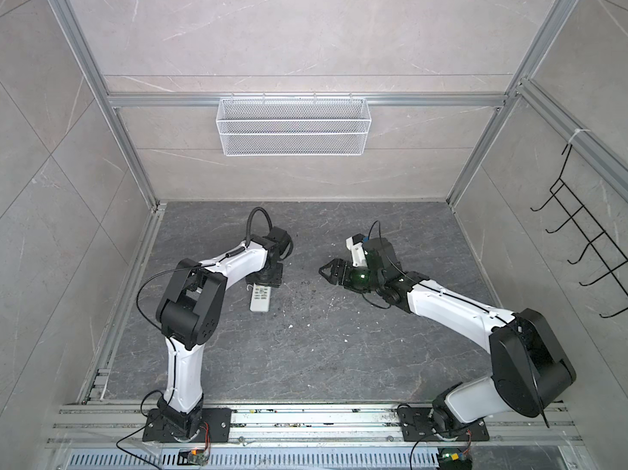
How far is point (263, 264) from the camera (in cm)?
71.6
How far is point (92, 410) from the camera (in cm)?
78.5
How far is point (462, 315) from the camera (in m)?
0.523
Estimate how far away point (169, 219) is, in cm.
118.2
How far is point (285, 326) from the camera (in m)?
0.911
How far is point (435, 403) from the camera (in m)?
0.685
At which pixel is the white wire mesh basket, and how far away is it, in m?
(248, 131), 0.896 m
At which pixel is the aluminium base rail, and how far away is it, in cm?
(320, 425), 76.8 cm
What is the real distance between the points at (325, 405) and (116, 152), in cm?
99.3
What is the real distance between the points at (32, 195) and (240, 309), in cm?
58.4
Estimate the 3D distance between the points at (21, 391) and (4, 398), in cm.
3.4
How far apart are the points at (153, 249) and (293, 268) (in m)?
0.493
